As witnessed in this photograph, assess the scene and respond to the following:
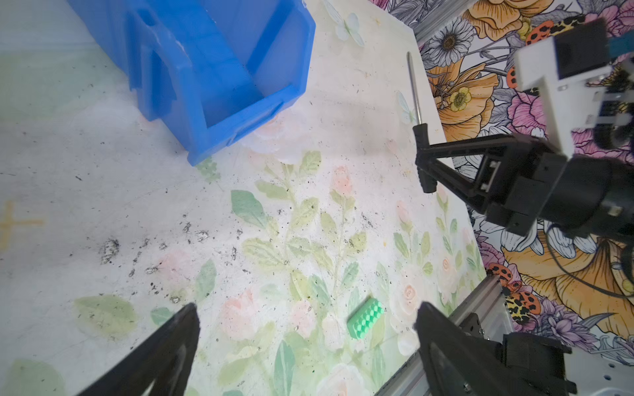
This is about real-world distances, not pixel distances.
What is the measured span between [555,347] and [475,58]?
25.46 inches

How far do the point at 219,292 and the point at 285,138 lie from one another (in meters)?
0.194

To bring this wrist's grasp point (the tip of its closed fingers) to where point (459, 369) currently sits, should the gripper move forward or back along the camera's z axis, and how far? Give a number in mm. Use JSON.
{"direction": "back", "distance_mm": 21}

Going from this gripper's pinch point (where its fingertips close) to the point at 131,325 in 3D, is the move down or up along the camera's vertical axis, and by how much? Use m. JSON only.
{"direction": "down", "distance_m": 0.051}

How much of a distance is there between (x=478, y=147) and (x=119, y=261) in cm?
32.7

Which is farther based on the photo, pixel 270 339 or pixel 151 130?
pixel 270 339

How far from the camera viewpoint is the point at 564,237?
535mm

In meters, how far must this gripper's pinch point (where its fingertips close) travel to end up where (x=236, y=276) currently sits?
0.162

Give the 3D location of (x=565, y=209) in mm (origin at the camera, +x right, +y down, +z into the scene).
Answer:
(206, 14, 180)

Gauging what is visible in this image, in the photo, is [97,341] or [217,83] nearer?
[97,341]

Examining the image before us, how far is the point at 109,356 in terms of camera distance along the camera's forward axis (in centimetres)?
16.9

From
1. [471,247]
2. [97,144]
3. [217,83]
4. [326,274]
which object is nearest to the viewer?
[97,144]

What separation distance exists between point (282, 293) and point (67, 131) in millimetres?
241

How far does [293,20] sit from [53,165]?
23.9 centimetres

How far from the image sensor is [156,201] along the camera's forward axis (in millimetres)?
208

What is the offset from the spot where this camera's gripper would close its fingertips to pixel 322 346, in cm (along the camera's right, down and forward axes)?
(1.7, 12.6, 17.7)

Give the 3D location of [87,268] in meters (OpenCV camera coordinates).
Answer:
(-0.172, 0.056, 0.173)

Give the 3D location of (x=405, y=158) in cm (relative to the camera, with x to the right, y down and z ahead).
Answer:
(20.6, -6.6, 48.1)

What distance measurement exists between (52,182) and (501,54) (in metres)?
0.875

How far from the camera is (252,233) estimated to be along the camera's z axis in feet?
0.830

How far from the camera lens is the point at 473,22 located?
62.1 centimetres

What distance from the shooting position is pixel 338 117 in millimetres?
386

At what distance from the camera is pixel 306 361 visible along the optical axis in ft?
0.838

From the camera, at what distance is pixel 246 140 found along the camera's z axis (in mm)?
275

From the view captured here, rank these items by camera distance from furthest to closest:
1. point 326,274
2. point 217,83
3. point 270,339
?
1. point 326,274
2. point 217,83
3. point 270,339

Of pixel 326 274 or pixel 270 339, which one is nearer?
pixel 270 339

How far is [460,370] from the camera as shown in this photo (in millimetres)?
72
